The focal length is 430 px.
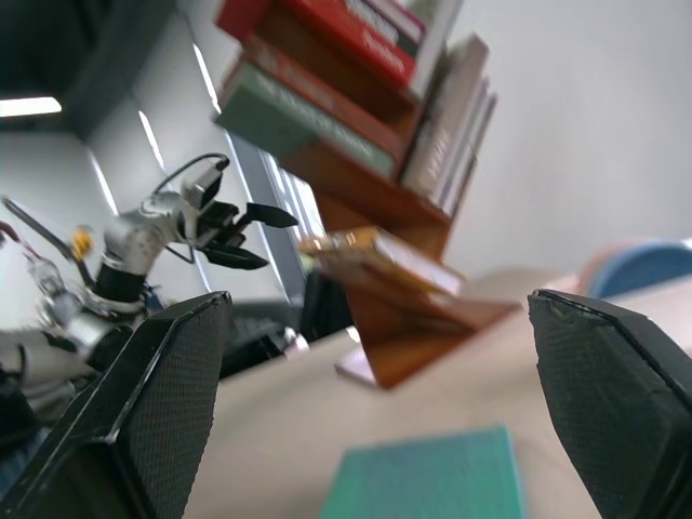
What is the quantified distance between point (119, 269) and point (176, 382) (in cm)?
50.8

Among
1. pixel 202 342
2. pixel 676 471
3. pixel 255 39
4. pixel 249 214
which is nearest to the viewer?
pixel 676 471

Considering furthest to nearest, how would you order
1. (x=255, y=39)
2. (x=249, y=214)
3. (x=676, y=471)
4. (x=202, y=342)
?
(x=249, y=214) → (x=255, y=39) → (x=202, y=342) → (x=676, y=471)

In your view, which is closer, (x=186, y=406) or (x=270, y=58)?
(x=186, y=406)

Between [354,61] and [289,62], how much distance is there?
0.089 m

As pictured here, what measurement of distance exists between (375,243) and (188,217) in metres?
0.242

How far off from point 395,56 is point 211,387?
51.9 cm

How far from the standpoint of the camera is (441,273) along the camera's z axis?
57.3cm

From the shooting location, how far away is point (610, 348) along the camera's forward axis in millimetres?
70

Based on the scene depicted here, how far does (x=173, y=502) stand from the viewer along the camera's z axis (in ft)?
0.228

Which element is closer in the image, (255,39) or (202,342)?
(202,342)

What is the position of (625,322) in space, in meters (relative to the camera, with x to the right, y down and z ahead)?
(0.050, 0.011, 0.073)

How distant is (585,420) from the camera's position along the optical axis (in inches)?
3.04

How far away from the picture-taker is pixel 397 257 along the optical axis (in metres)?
0.515

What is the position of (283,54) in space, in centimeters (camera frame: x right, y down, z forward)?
(-6.4, -23.3, 48.3)

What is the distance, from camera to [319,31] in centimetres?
48.0

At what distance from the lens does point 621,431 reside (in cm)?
6.7

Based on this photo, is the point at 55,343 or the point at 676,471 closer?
the point at 676,471

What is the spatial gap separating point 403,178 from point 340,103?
149 mm

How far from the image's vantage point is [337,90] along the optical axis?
0.537 metres

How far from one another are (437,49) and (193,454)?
0.592 m

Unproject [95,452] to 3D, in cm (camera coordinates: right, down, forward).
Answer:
(-3.2, 2.6, 5.6)

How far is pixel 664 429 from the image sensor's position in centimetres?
5.8
